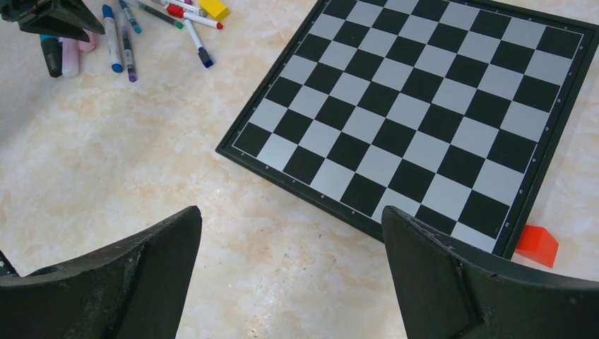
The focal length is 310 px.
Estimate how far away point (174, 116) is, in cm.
41.8
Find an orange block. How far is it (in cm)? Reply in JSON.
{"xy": [537, 246], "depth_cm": 26.4}
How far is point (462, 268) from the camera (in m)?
0.079
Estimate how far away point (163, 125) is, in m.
0.416
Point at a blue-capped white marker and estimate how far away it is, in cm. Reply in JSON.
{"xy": [115, 61], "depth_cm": 45.9}
